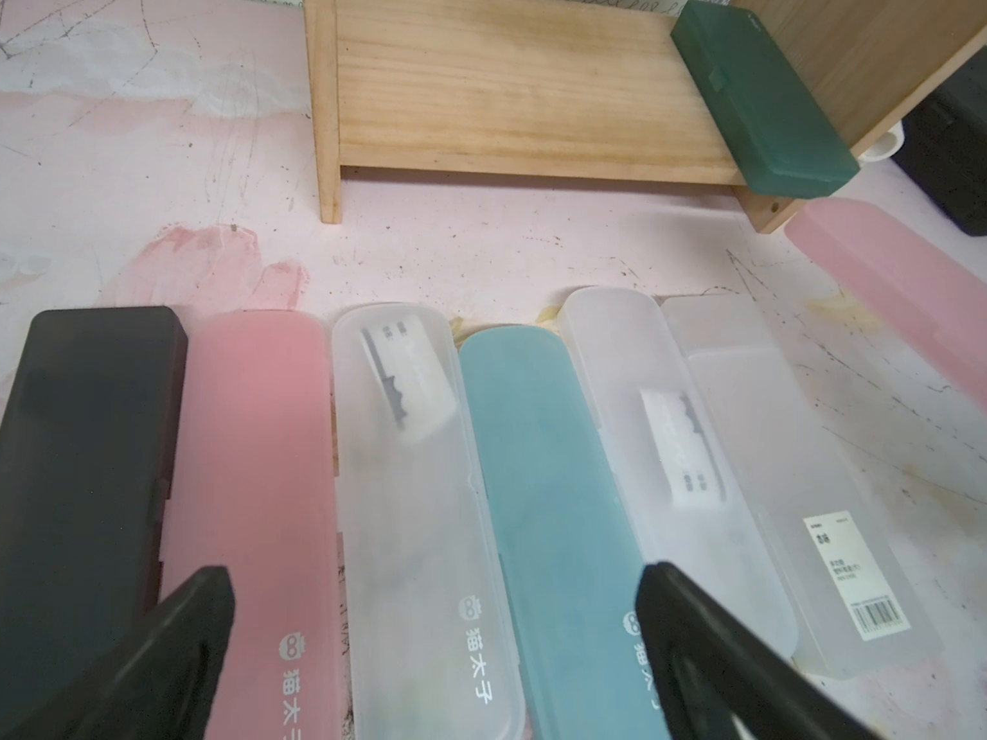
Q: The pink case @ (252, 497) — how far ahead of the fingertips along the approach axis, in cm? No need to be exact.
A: ~9 cm.
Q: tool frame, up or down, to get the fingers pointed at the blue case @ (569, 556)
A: Down.
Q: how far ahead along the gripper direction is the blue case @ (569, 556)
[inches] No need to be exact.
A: ~4 in.
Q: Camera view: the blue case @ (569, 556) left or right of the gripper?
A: Right.
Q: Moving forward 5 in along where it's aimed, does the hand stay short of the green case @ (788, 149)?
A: Yes.
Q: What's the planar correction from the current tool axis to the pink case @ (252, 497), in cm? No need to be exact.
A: Left 9 cm; down 7 cm.
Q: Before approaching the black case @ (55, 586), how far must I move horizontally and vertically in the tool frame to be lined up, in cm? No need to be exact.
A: Left 16 cm; down 8 cm.
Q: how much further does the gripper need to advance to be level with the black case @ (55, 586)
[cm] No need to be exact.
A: ~5 cm.
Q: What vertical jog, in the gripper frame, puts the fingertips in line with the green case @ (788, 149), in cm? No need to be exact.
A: Up 7 cm.
